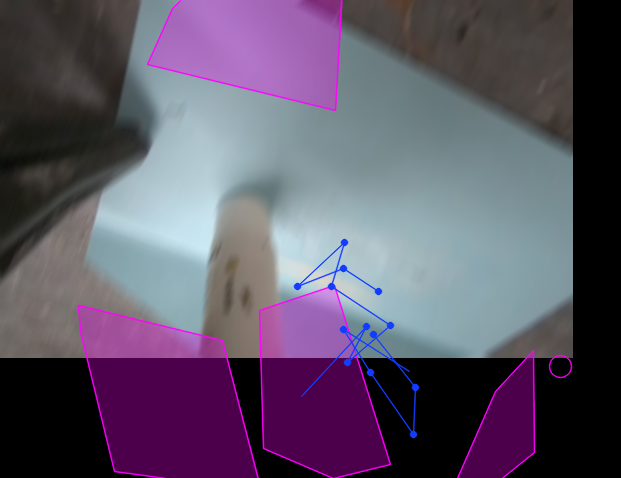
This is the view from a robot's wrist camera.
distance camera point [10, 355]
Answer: Around 193 mm.
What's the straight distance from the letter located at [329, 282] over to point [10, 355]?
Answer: Around 214 mm.
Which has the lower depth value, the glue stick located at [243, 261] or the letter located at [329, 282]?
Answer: The glue stick.
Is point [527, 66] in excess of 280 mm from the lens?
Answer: No.
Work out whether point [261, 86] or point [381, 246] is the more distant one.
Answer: Point [381, 246].
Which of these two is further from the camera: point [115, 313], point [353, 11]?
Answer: Point [115, 313].
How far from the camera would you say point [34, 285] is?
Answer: Around 160 mm.
